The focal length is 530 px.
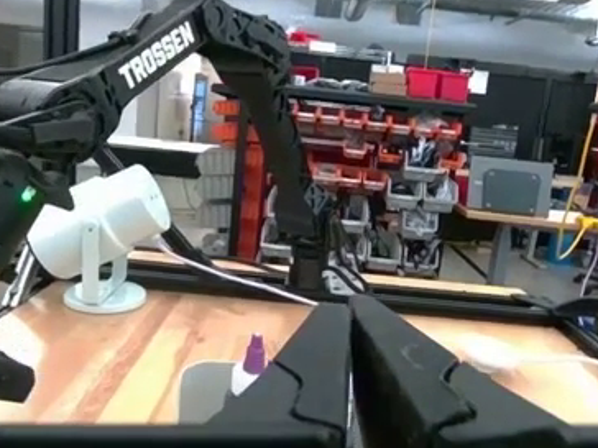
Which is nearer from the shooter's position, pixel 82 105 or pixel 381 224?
pixel 82 105

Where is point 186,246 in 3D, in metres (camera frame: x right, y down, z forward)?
(-0.157, 0.032, 0.743)

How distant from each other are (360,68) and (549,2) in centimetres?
255.4

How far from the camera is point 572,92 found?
3713 mm

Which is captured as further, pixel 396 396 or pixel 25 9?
pixel 25 9

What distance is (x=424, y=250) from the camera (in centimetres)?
232.3

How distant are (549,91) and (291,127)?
3.626 meters

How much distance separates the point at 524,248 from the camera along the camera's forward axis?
368.3 centimetres

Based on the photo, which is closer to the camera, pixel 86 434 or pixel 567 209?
pixel 86 434

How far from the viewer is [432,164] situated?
2.237 m

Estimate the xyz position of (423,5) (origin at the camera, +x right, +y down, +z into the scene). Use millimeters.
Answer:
(1068, -1880, 4583)

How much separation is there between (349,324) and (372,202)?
2.269m

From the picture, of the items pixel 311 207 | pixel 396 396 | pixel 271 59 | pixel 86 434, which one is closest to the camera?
pixel 86 434

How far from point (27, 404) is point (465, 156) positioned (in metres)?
2.111

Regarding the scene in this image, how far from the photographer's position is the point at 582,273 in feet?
11.463

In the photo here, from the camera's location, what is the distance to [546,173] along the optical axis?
7.234 feet

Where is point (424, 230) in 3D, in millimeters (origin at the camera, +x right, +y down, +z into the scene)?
(536, 28, 2280)

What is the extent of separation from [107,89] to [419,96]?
195.2 centimetres

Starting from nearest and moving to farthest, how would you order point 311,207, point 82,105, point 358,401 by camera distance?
point 358,401, point 82,105, point 311,207

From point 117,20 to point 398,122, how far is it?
330.5cm

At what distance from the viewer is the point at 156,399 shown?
1.577ft

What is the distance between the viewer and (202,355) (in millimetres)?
576

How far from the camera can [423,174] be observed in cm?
220.3
